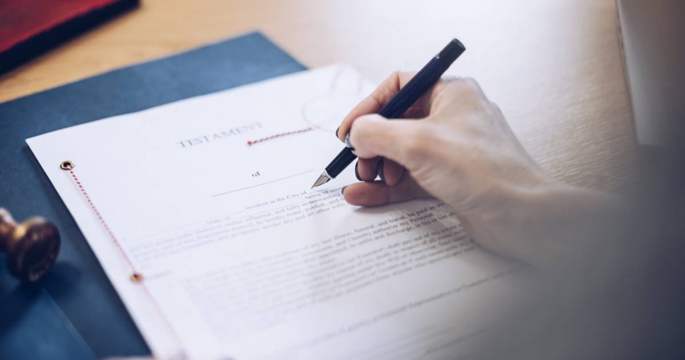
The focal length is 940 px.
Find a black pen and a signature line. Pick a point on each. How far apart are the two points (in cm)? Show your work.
Black pen: pixel (399, 103), depth ≈ 56.9 cm
Signature line: pixel (261, 183), depth ≈ 58.5 cm
Difference across the image ≈ 9.8 cm
Depth difference = 58.5 − 56.9 = 1.6 cm
Distance = √(difference across the image² + depth difference²) = √(9.8² + 1.6²) = 9.9 cm
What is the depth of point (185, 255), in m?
0.525
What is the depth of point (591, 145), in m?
0.627
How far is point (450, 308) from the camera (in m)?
0.503
